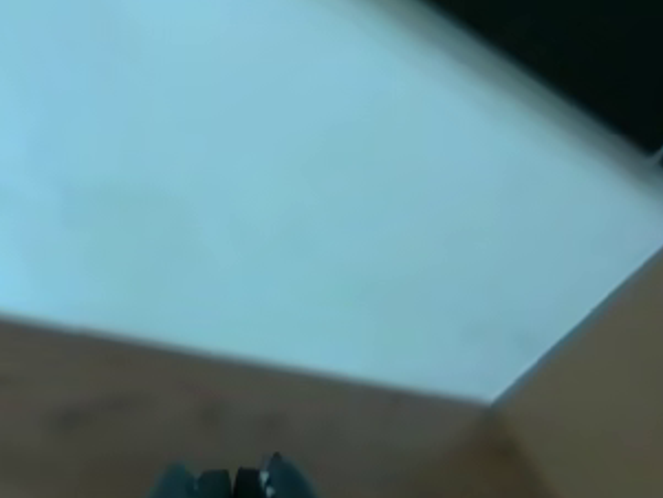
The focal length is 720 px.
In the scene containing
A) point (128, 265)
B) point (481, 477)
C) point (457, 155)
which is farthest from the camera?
point (481, 477)

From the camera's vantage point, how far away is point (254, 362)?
2.529 ft

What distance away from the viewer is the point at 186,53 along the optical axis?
492 mm

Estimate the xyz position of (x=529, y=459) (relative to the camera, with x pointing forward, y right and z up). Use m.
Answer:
(1.014, 0.262, -0.284)

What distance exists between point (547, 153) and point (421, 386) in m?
0.362

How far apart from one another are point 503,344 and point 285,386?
329 mm

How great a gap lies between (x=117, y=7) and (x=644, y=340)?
77.7 cm

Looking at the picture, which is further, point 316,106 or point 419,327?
point 419,327

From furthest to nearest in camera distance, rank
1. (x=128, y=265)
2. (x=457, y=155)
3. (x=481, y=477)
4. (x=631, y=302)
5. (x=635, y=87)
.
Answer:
(x=635, y=87), (x=631, y=302), (x=481, y=477), (x=457, y=155), (x=128, y=265)

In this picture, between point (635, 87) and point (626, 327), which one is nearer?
point (626, 327)

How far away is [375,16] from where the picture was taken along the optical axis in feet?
1.779

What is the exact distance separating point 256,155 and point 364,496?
36.7 centimetres

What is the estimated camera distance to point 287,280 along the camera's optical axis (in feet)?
2.291

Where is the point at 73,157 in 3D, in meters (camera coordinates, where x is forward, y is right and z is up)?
(0.503, -0.189, 0.067)

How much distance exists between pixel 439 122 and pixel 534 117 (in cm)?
10.8

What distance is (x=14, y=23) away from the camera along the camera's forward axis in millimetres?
422

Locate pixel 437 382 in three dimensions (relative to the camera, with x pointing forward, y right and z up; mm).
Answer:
(965, 133, -174)

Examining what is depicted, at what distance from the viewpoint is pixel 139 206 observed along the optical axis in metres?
0.559

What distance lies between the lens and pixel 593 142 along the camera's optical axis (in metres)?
0.783

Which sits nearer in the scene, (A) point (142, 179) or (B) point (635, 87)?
(A) point (142, 179)

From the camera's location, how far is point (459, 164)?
2.280 ft

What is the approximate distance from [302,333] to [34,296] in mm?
297

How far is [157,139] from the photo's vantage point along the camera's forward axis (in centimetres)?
52.6
